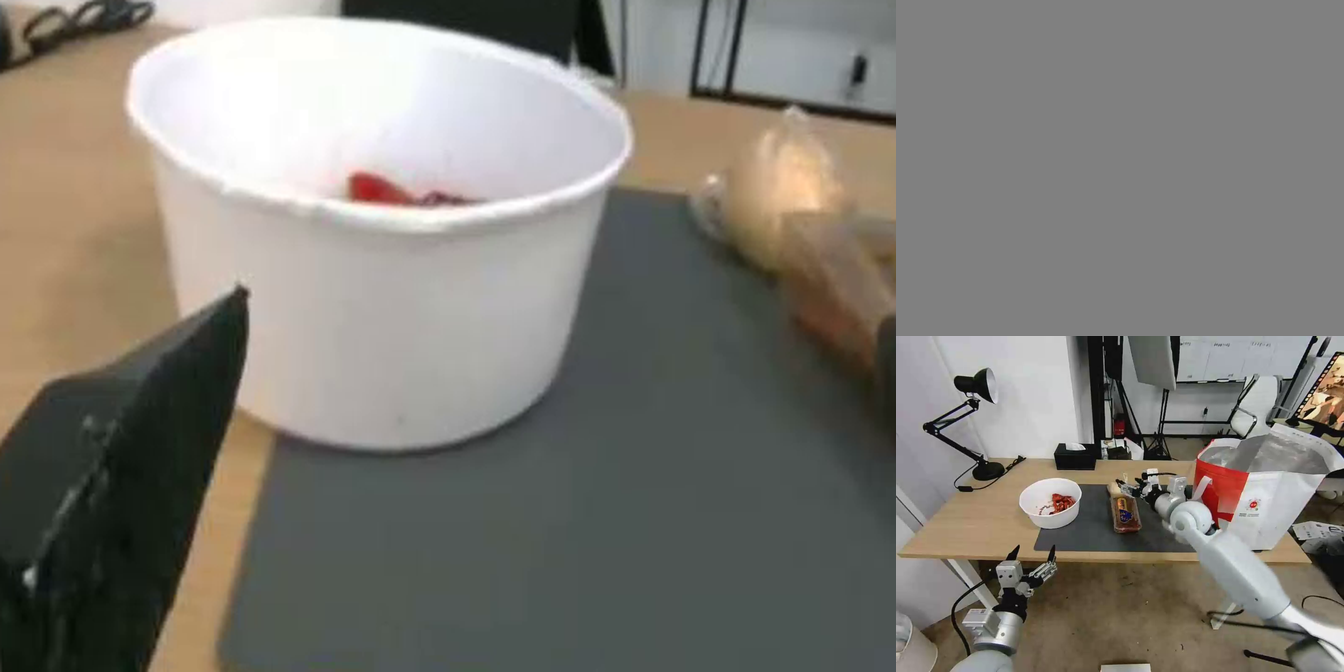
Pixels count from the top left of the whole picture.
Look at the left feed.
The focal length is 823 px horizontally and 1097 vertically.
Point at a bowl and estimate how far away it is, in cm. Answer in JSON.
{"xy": [379, 219], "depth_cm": 28.9}
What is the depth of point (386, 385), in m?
0.336
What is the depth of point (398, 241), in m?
0.299
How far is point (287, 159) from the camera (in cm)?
47.0
